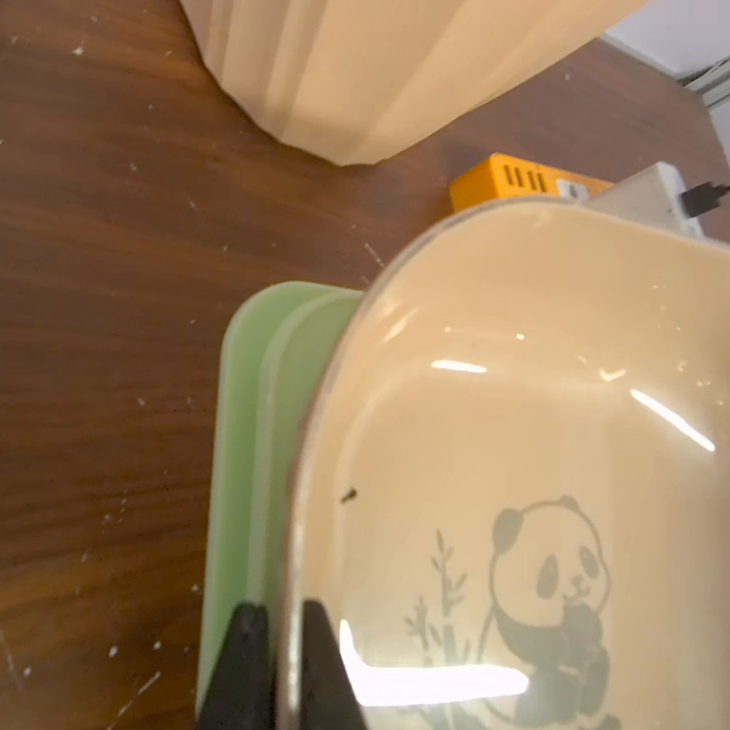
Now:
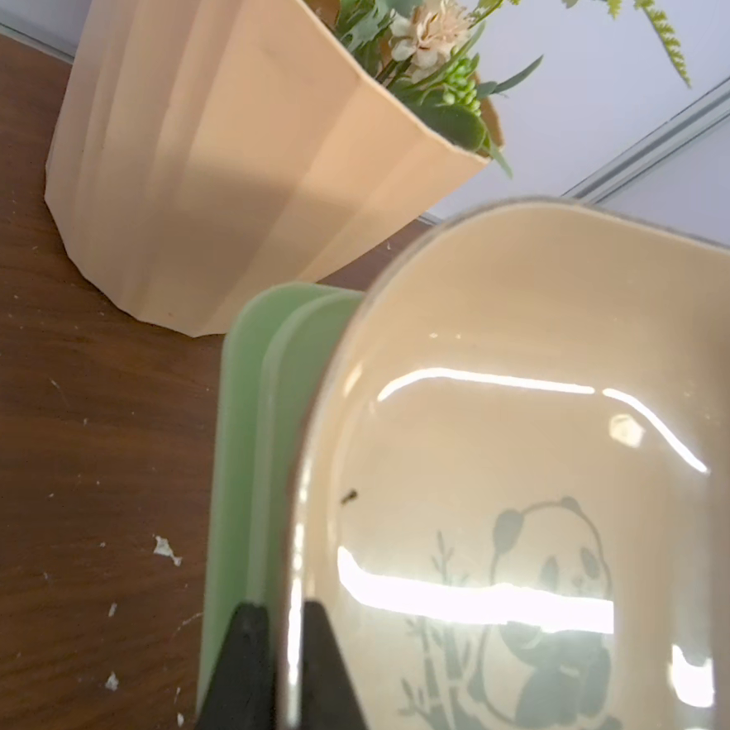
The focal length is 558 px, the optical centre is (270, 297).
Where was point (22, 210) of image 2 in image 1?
[155, 10]
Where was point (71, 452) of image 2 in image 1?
[212, 279]
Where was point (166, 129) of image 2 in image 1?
out of view
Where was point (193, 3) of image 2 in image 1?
out of view
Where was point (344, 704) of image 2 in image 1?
on the gripper
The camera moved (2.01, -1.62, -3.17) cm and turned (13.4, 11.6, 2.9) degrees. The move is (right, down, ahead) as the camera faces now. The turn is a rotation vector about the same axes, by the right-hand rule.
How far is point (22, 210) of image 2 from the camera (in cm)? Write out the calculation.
Same point in image 1: (155, 10)
Lens distortion: small, but non-square pixels can throw off triangulation
Depth ≈ 29.9 cm
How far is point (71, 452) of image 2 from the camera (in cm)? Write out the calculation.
Same point in image 1: (212, 279)
Lens distortion: small, but non-square pixels can throw off triangulation
Depth ≈ 25.1 cm
